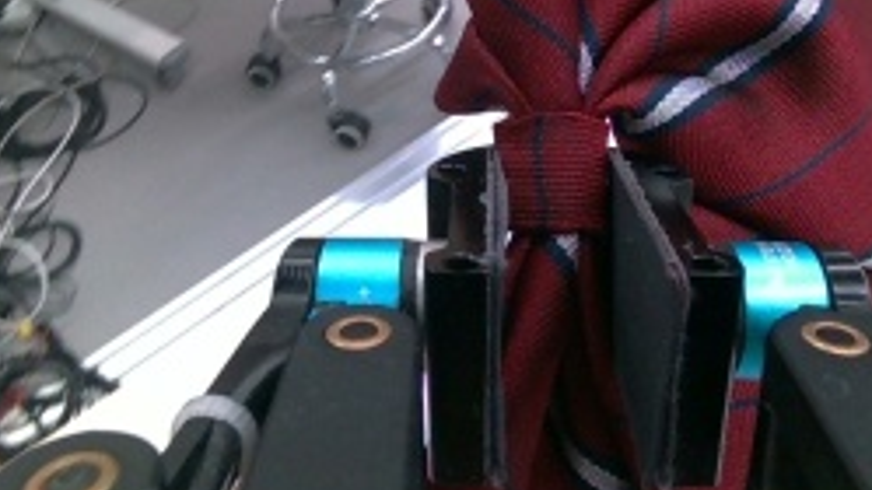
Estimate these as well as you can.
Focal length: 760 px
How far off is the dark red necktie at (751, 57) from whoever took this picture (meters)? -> 0.098 m from the camera.
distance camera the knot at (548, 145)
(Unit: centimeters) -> 9.4 cm or so.
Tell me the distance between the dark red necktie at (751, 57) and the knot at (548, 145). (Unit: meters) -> ~0.029 m
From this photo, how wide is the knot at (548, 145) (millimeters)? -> About 13 mm.
